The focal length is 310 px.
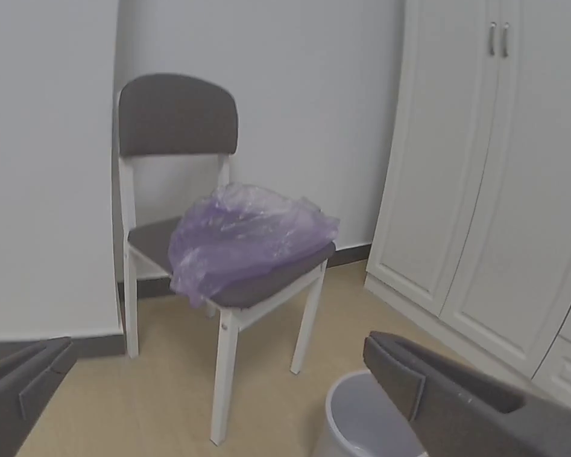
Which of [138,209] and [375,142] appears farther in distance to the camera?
[375,142]

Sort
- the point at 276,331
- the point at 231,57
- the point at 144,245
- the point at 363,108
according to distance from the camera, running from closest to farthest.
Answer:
the point at 144,245 < the point at 231,57 < the point at 276,331 < the point at 363,108

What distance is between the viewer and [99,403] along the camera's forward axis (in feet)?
2.169

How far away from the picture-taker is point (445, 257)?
112.2 cm

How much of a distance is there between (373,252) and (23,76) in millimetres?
1414

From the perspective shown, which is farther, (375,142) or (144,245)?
(375,142)

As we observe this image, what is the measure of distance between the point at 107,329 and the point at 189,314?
0.331 m

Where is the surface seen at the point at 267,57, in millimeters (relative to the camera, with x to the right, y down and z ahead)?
(-45, -614, 1035)

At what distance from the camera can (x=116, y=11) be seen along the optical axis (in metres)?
0.512

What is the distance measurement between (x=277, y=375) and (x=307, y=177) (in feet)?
2.576

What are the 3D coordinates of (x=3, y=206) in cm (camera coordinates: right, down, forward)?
(-64.1, -3.2, 53.3)

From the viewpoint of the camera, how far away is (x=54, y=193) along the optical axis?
23.25 inches

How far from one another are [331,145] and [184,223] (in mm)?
893

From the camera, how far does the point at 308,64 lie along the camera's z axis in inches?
44.77

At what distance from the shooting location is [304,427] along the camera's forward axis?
0.753 m

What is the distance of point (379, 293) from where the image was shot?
141.8 cm

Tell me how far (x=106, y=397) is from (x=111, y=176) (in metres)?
0.580

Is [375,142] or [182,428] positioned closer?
[182,428]

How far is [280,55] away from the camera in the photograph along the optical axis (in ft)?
3.475

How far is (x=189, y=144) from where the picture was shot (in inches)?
29.90

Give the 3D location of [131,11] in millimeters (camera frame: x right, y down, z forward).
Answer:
(-443, -659, 729)

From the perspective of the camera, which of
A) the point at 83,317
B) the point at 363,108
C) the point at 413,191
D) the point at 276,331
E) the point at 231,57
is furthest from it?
the point at 363,108

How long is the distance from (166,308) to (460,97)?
1274 mm
